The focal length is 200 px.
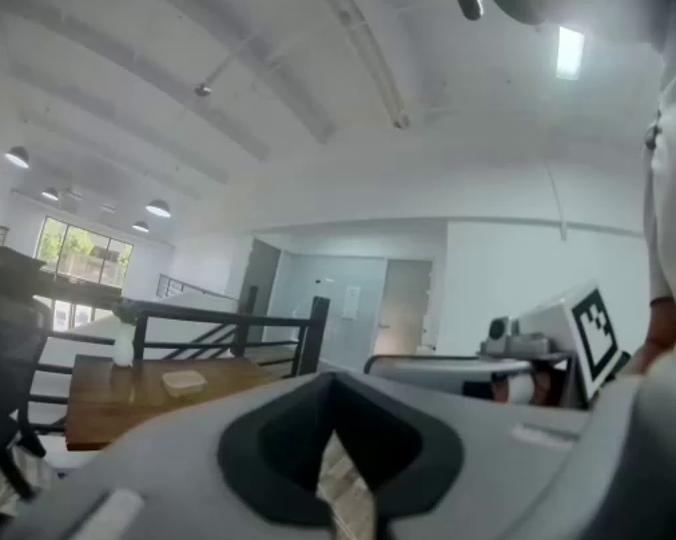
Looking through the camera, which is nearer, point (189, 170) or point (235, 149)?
point (235, 149)

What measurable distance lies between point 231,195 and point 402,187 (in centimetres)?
374.5

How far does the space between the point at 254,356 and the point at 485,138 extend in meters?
4.945

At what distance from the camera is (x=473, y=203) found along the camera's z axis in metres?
1.709

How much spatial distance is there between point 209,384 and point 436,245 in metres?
4.241

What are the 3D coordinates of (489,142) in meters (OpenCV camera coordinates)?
(1.670, -1.392, 1.726)

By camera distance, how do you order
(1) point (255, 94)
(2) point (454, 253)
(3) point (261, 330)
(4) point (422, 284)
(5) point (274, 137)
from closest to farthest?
(2) point (454, 253) < (1) point (255, 94) < (5) point (274, 137) < (4) point (422, 284) < (3) point (261, 330)

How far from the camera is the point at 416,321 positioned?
3858mm

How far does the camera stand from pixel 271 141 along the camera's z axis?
336.8 cm

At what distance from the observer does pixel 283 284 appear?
5389 millimetres

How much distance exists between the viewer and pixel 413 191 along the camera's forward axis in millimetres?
2057

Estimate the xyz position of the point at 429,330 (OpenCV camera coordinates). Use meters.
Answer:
(1.446, 0.947, 2.977)

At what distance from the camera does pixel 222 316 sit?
50.69 inches

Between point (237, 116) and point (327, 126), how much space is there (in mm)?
1627

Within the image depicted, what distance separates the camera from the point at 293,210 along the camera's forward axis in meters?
2.902

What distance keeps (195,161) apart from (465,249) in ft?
17.916

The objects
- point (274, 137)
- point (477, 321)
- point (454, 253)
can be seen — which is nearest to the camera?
point (477, 321)

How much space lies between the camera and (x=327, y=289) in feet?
15.899

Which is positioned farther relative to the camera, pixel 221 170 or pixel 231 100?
pixel 221 170

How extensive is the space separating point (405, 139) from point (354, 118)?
87.9 centimetres

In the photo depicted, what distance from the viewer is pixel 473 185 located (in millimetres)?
1744

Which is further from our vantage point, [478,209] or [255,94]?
[255,94]

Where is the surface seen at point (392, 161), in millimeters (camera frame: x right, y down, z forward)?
(672, -1331, 2284)
